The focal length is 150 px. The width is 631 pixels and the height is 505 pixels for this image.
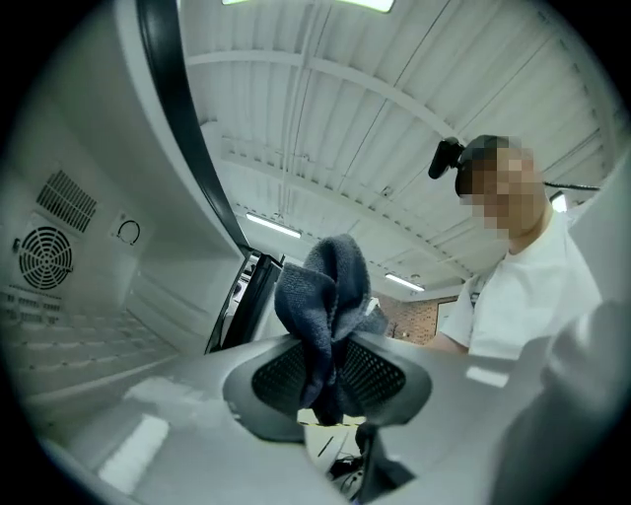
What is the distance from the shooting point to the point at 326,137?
145.4 centimetres

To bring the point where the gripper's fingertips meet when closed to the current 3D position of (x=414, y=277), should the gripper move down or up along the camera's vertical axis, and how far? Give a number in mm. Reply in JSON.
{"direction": "down", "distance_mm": 488}

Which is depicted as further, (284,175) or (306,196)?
(306,196)

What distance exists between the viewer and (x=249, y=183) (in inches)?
96.61

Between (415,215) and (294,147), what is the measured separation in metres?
1.964

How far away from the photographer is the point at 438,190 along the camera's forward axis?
1490 millimetres

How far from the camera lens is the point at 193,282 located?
203mm

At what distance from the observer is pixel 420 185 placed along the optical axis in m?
1.548

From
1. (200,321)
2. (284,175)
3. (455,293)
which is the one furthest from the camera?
(455,293)

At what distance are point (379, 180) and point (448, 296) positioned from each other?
10.969 feet

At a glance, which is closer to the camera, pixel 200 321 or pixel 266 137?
pixel 200 321

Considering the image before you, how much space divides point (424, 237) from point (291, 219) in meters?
2.657

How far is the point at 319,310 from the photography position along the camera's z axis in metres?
0.096

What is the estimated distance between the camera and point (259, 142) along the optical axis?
1708 millimetres

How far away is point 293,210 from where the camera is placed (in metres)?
2.875

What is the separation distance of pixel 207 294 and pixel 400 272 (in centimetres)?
400.4

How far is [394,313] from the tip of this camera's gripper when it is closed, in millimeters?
4868

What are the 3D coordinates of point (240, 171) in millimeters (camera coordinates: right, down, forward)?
(-1403, -1485, 2194)

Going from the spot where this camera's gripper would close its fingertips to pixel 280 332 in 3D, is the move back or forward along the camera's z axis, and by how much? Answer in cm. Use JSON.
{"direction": "forward", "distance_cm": 21.3}

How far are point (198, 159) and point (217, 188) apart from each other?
3.7 centimetres

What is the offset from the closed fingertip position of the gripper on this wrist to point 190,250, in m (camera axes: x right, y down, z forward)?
(-0.238, -0.065, 0.105)

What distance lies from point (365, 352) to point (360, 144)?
1.916 meters

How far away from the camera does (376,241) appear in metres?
2.808

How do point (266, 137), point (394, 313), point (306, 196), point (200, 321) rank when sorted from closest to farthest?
point (200, 321) < point (266, 137) < point (306, 196) < point (394, 313)

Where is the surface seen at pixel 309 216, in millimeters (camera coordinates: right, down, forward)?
(-237, -799, 2907)

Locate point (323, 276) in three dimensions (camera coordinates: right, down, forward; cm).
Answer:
(0.2, 1.4, 10.0)

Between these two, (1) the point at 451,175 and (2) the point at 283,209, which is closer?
(1) the point at 451,175
